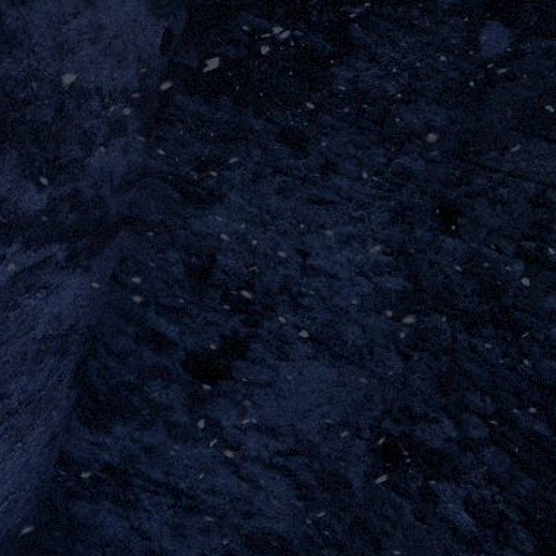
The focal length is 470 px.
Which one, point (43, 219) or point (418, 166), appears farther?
point (418, 166)

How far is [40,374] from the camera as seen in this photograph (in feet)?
9.83

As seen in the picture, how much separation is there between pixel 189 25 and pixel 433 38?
158 cm

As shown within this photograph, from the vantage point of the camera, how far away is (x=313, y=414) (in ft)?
10.9

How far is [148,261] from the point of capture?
10.9 feet

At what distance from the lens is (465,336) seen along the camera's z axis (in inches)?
109

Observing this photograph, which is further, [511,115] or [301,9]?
[301,9]

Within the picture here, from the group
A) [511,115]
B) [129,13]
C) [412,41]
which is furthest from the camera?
[412,41]

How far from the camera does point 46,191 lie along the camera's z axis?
2332 millimetres

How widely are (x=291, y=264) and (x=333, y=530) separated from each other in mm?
1788

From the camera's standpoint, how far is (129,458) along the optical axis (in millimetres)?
3638

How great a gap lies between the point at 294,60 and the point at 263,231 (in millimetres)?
1128

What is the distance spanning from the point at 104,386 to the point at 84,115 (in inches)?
77.3

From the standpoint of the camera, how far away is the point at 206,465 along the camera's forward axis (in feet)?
11.6

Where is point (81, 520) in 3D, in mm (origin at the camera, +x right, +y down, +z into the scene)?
(-1349, 1662, 3801)

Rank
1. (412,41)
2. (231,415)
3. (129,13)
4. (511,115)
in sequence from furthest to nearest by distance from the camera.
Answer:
1. (231,415)
2. (412,41)
3. (511,115)
4. (129,13)

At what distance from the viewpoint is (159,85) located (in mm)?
2939

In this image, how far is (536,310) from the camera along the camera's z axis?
8.11 feet

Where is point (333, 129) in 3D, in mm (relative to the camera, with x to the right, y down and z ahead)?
(366, -966, 2915)

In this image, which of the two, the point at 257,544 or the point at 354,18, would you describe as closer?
the point at 354,18

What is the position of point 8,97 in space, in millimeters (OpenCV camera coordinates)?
(-1034, -710, 1868)

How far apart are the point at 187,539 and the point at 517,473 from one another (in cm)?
232

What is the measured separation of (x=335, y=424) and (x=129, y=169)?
2146 mm
